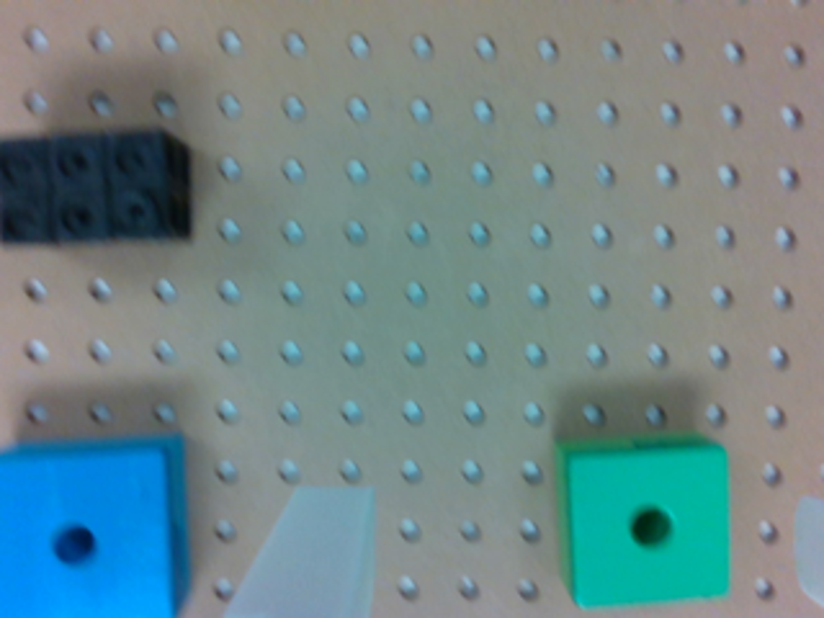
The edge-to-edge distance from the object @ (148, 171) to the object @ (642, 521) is 16.6 centimetres.
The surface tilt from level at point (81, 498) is 5 deg.
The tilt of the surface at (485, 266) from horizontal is 0 deg.
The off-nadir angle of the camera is 4 deg.
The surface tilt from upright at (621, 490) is 89 deg.
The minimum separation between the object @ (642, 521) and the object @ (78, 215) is 18.5 centimetres.
